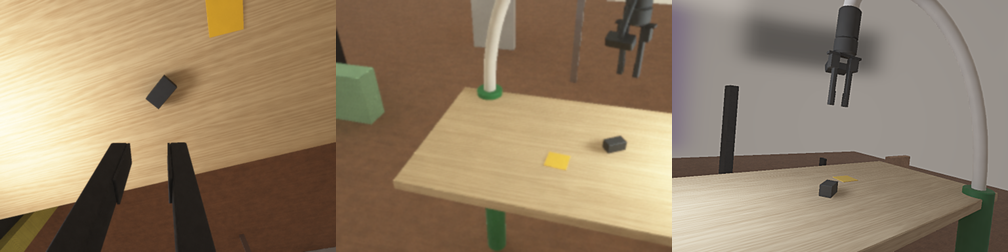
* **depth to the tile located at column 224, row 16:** 27 cm
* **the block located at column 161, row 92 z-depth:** 29 cm
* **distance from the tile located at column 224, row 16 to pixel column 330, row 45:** 21 cm
